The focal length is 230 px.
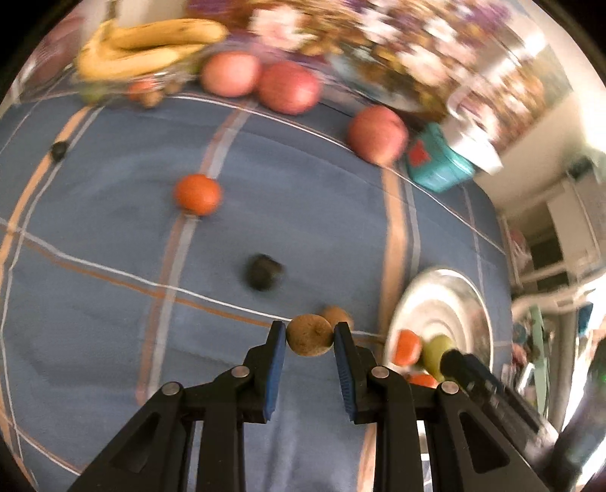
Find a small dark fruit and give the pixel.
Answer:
(58, 149)

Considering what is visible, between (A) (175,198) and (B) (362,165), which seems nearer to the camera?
(A) (175,198)

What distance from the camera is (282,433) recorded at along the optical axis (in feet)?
0.52

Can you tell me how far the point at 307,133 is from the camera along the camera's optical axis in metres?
0.25

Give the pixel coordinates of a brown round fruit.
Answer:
[308, 337]

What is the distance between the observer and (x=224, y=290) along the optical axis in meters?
0.17

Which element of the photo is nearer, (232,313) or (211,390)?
(211,390)

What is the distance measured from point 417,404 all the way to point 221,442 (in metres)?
0.06

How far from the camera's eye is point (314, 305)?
0.20m

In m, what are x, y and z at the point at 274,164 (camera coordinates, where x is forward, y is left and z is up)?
(0.220, 0.032, 0.104)

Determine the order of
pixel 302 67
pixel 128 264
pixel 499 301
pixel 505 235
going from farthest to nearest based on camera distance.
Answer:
pixel 505 235, pixel 499 301, pixel 302 67, pixel 128 264

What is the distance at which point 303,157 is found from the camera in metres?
0.24

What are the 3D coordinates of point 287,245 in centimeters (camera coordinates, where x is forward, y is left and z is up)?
(20.5, 1.7, 1.9)

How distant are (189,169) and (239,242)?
8.9 centimetres

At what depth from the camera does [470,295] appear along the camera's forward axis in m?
0.27

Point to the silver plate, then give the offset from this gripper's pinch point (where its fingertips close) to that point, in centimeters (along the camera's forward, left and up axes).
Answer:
(465, 291), offset (13.7, -22.1, -0.1)

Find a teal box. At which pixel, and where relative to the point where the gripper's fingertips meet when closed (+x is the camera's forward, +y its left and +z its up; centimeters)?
(439,165), offset (14.3, -19.1, 18.0)

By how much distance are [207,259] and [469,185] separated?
22.41 inches

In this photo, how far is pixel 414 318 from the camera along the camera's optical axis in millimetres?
243

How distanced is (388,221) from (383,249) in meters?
0.04

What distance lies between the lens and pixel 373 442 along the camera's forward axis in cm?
18.3
